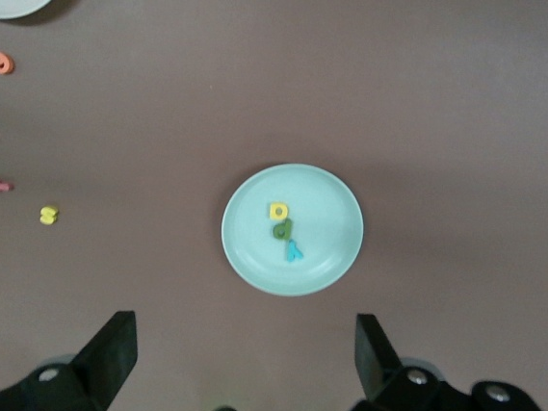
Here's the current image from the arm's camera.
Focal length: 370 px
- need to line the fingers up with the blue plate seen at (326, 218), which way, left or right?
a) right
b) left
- a)
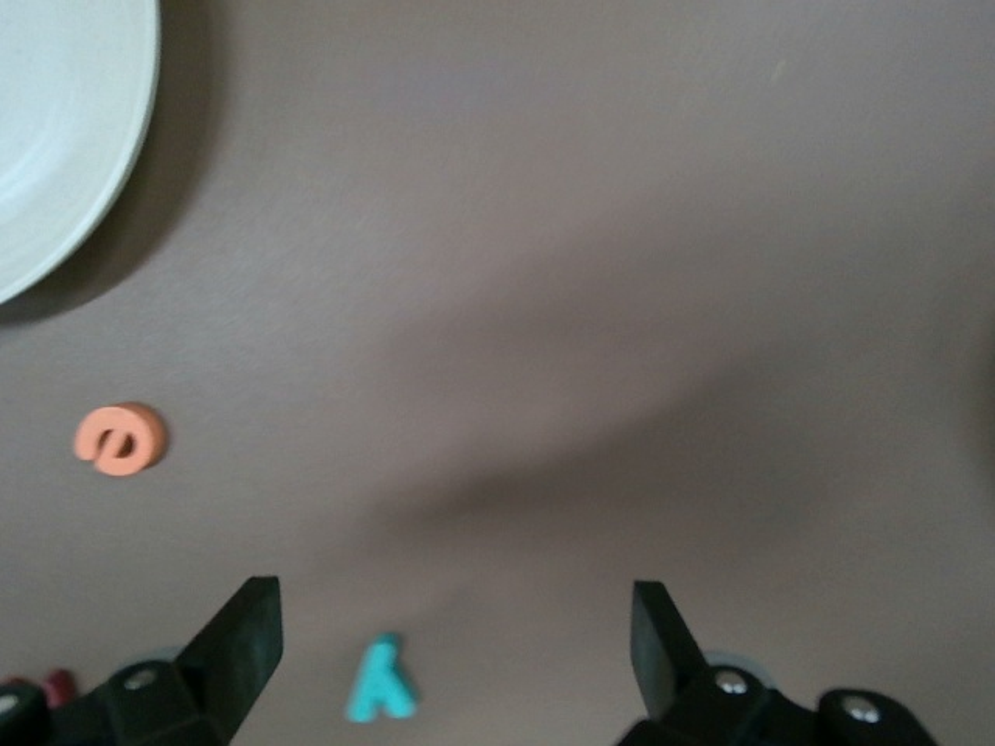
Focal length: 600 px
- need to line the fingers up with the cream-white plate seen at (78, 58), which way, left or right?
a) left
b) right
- a)
